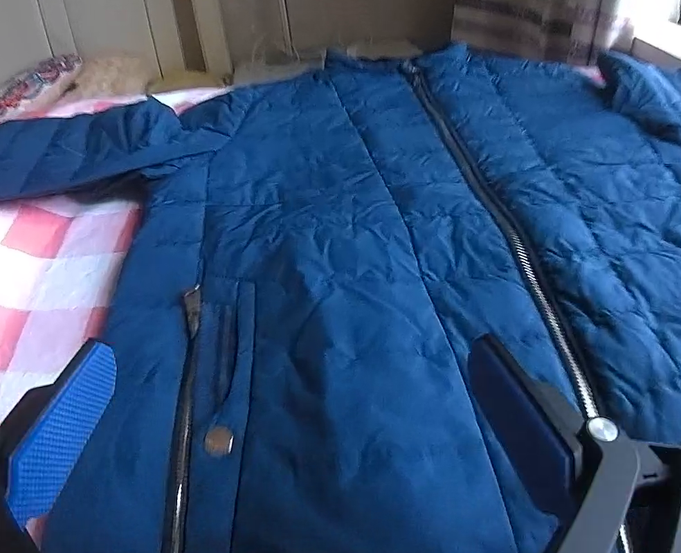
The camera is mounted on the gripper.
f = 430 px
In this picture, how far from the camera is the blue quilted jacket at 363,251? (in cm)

24.7 centimeters.

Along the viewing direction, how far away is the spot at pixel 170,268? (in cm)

25.6 centimeters.

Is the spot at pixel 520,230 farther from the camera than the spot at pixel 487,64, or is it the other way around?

The spot at pixel 487,64.

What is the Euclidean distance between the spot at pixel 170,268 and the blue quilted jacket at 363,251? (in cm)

12.1 centimeters.

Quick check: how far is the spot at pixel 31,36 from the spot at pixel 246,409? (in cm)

128.2 centimeters.

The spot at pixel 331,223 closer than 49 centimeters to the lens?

Yes.

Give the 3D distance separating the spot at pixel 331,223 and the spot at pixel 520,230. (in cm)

12.2 centimeters.

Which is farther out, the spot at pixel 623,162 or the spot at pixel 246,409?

The spot at pixel 623,162.

